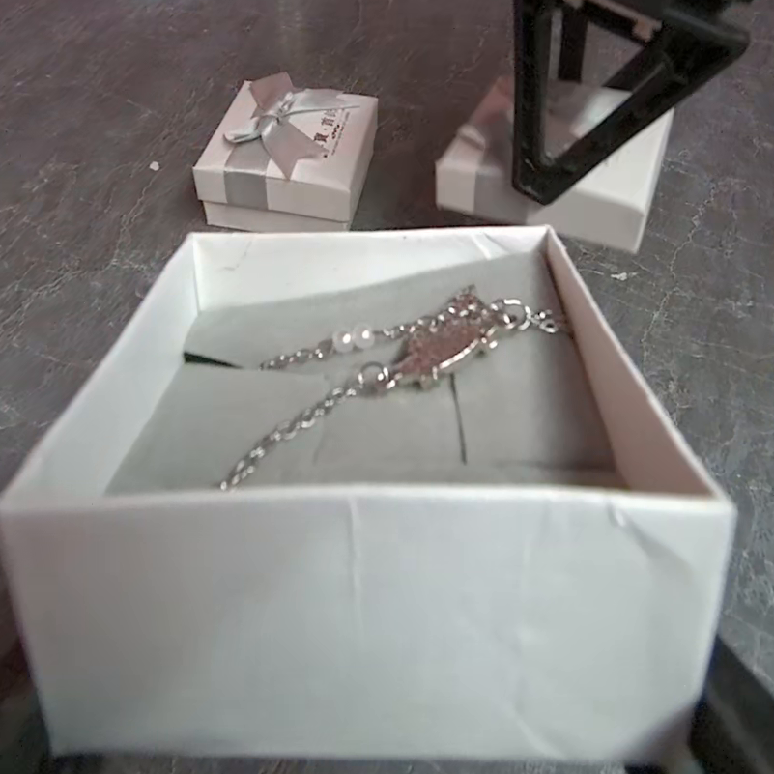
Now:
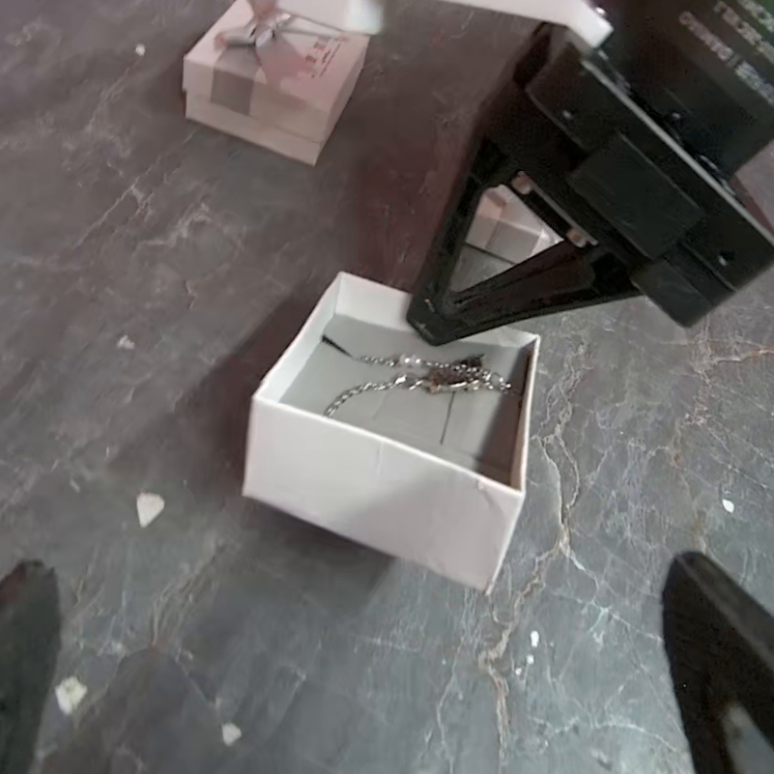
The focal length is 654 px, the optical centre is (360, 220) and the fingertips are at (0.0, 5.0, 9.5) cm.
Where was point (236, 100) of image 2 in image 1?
[252, 198]
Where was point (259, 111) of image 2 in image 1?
[277, 204]
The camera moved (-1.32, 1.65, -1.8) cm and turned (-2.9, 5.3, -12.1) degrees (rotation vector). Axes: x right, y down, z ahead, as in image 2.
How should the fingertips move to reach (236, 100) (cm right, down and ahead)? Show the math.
In image 1: (252, 198)
Lens distortion: small
With the camera's turn undone = (252, 198) rotated by (2.9, -5.3, 12.1) degrees = (199, 135)
Parallax in x = 199 − 236 = -37 px
Pixels from centre = 199 − 360 = -161 px
Depth = (focal length × move right − pixels from centre × move ahead) ÷ parallax = (654 × (-1.32) − (-161) × (-1.8)) ÷ (-37) = (-863.28 − 289.8) ÷ (-37) = -1153.08 ÷ (-37) = 31.2 cm
Right of the camera ≈ -5.9 cm
Down from the camera ≈ -5.4 cm
From the fingertips = (right, down, depth) − fingertips = (-5.9, -5.4, 31.2) − (0.0, 5.0, 9.5) = (-5.9, -10.4, 21.7) cm
Between the fingers? no
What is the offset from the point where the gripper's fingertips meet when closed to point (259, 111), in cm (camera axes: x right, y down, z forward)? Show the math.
In image 1: (277, 204)
Lens distortion: small, but non-square pixels can throw off triangulation
Depth ≈ 32.0 cm
Right of the camera ≈ -4.9 cm
Down from the camera ≈ -5.0 cm
From the fingertips = (right, down, depth) − fingertips = (-4.9, -5.0, 32.0) − (0.0, 5.0, 9.5) = (-4.9, -10.0, 22.5) cm
Between the fingers? no
